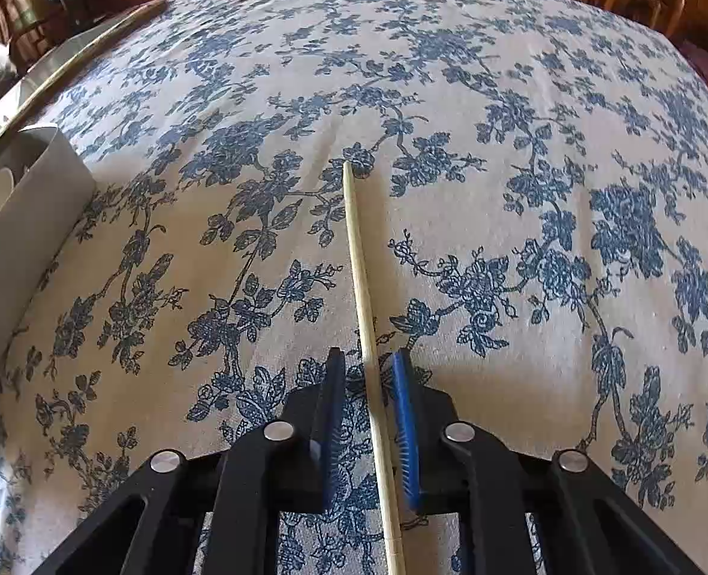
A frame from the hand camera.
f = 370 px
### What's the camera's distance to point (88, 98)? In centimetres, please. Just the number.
30.1

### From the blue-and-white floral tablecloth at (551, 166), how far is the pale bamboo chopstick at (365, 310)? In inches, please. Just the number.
5.1

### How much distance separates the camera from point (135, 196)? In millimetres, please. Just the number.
193

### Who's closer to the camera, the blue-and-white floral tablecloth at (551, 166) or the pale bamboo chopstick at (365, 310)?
pale bamboo chopstick

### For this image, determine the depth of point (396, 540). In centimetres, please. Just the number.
10.0

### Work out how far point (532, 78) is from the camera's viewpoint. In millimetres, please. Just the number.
221

